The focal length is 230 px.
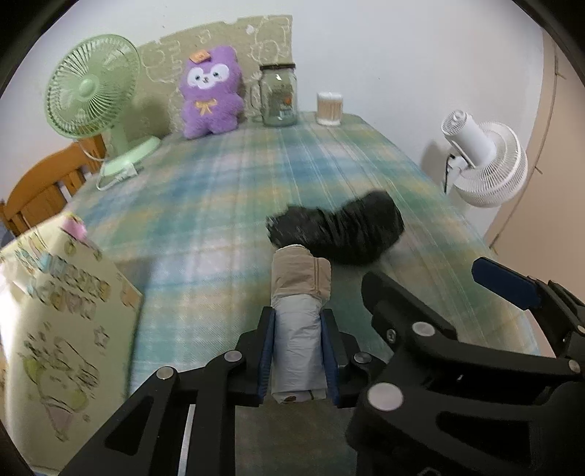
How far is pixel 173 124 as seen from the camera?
446 mm

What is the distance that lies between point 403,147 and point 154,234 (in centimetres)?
68.7

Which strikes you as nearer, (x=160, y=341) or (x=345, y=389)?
(x=345, y=389)

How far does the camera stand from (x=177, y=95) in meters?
0.39

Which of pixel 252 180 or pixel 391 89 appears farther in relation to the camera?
pixel 391 89

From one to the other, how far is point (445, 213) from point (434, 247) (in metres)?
0.07

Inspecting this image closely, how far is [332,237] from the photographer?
163 millimetres

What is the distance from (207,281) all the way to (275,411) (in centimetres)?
10.9

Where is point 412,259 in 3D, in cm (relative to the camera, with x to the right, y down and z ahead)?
(10.3, 0.3, 17.8)

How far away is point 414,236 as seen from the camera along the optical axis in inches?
7.69

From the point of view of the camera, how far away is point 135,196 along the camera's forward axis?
10.42 inches

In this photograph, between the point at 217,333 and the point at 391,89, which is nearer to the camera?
the point at 217,333

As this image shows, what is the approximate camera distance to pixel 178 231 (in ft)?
0.68

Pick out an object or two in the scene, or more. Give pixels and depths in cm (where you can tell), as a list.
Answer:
- purple plush [212,98]: 34.6 cm
- patterned gift bag [55,322]
- grey-and-tan roll [299,322]: 10.6 cm

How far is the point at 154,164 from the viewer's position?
0.33 m

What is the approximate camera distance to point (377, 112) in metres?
0.49

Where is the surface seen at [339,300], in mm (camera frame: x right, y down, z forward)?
(31, 32, 156)

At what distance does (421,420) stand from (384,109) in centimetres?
66.6
